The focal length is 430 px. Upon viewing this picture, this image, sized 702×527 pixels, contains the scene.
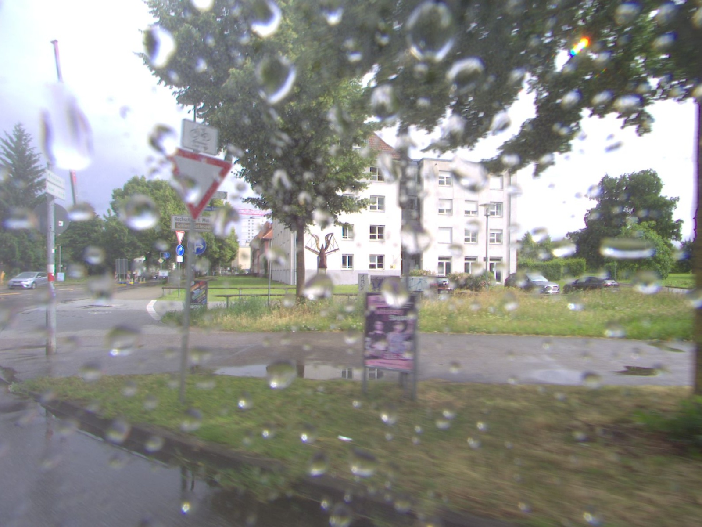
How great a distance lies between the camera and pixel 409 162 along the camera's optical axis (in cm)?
508

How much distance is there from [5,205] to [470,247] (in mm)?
52603

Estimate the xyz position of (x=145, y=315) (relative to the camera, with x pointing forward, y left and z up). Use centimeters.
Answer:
(1504, 717, -173)

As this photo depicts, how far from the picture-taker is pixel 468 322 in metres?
10.6

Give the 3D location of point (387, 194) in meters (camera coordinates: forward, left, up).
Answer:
(41.48, -3.49, 6.32)

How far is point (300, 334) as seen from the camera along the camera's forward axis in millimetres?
10140

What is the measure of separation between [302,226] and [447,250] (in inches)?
1208

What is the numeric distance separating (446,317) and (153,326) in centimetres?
801

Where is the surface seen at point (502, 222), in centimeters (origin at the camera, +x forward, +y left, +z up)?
(4450, -1561, 402)

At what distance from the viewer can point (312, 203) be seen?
1276cm

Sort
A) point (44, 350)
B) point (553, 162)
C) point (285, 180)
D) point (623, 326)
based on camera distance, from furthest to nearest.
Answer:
point (285, 180) > point (623, 326) > point (44, 350) > point (553, 162)

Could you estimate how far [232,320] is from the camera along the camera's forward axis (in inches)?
488

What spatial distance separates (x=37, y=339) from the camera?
390 inches

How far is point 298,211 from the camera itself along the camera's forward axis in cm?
1255

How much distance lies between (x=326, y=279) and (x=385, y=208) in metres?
9.71

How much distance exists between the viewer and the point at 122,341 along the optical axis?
31.3 ft

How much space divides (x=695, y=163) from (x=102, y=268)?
285ft

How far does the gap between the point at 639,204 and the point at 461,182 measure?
1447 inches

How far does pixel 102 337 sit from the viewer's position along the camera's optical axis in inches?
396

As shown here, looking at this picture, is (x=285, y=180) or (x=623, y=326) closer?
(x=623, y=326)

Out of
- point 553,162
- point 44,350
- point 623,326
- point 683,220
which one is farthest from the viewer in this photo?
point 683,220

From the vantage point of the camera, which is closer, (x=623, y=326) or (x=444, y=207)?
(x=623, y=326)

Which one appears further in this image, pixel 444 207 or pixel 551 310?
pixel 444 207
